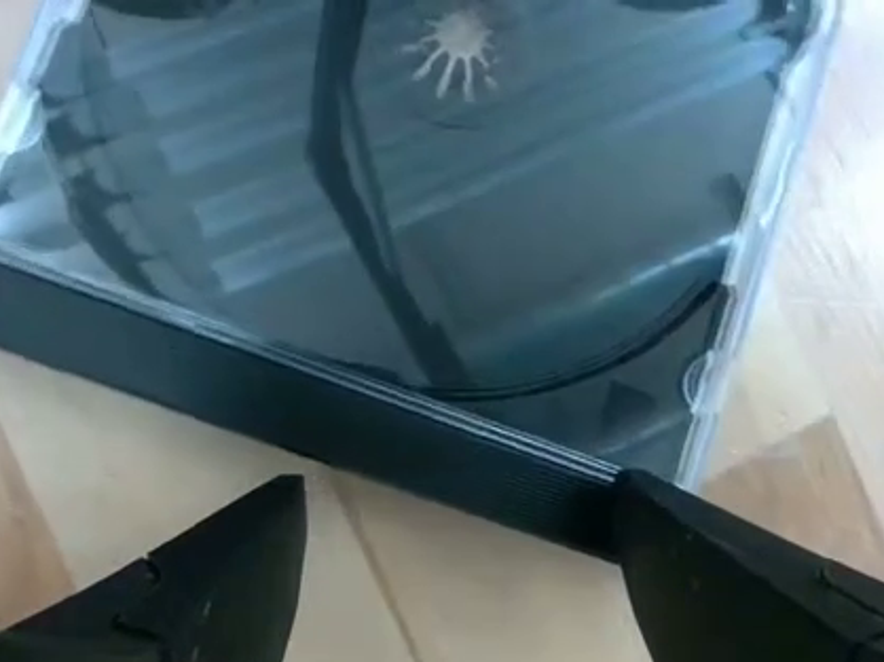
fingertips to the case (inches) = 1.9
